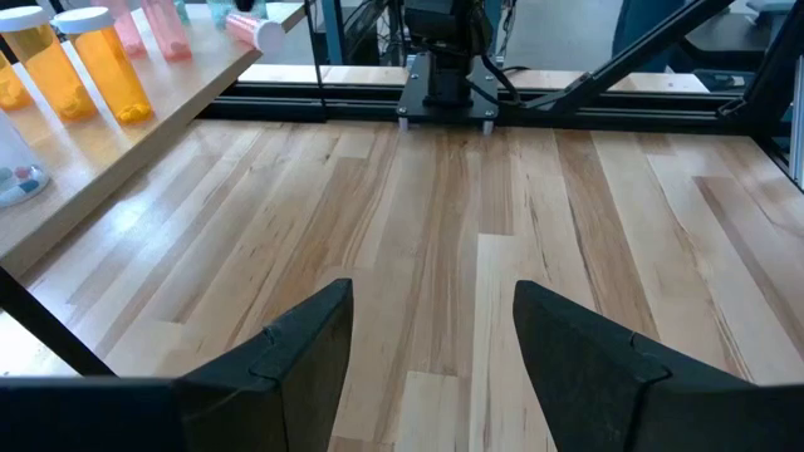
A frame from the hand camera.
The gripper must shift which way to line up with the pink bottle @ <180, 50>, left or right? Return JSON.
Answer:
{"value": "left"}
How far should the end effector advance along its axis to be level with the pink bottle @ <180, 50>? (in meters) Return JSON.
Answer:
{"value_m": 0.267}
